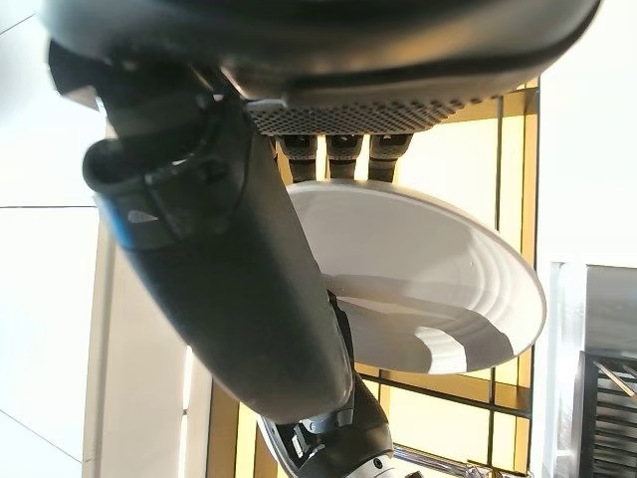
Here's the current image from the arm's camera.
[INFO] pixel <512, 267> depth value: 0.140 metres
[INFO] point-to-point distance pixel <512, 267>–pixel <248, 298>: 0.131 metres
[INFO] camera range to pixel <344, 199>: 0.129 metres
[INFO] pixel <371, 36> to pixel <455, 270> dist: 0.133 metres
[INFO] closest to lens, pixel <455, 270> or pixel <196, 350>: pixel <196, 350>
